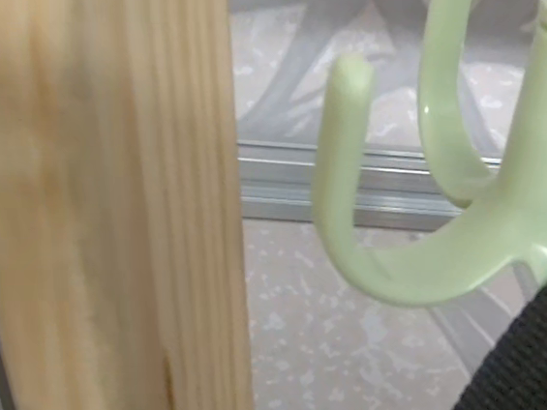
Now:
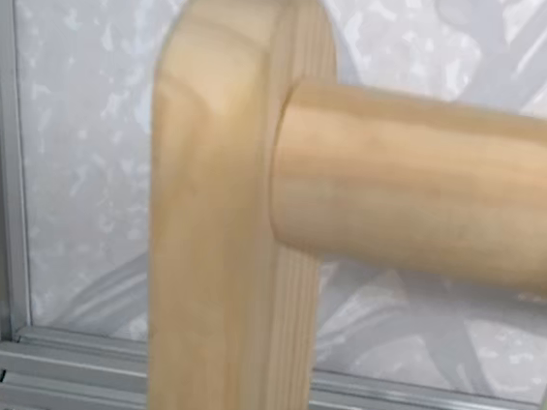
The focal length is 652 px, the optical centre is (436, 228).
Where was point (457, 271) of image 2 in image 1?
moved
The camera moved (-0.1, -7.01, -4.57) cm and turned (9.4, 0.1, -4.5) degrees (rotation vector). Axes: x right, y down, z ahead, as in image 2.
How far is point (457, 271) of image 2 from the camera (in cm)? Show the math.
Match in image 1: it moved, so can't triangulate
Depth ≈ 10.9 cm
